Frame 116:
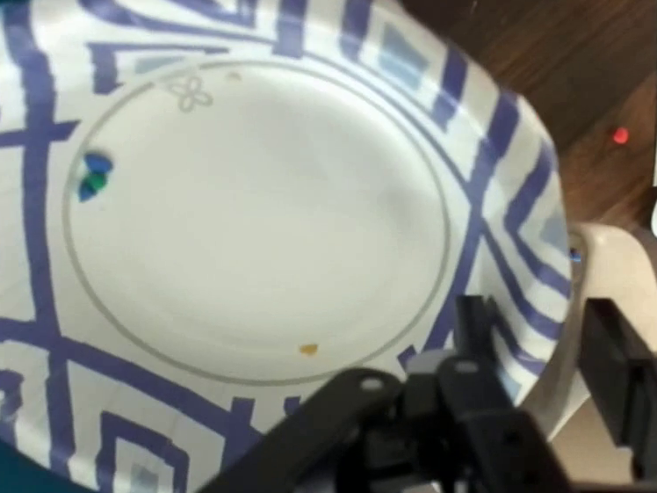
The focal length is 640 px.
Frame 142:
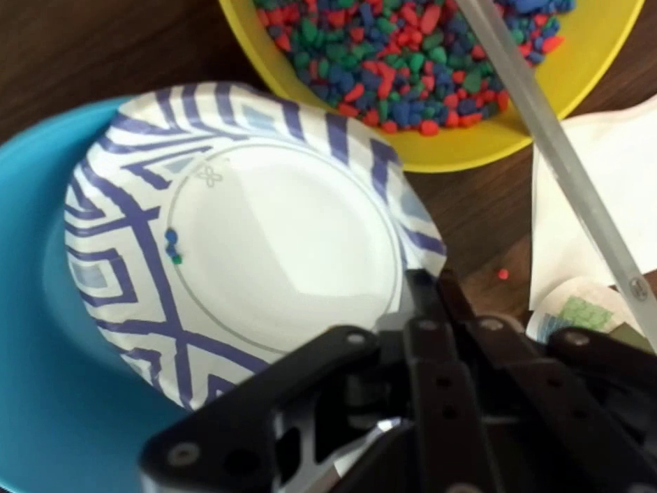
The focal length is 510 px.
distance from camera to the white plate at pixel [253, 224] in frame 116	19.3 cm
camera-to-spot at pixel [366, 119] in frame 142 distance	20.4 cm
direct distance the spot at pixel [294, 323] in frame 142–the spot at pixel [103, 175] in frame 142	9.6 cm
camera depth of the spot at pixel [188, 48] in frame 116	14.7 cm
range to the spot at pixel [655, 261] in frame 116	30.9 cm
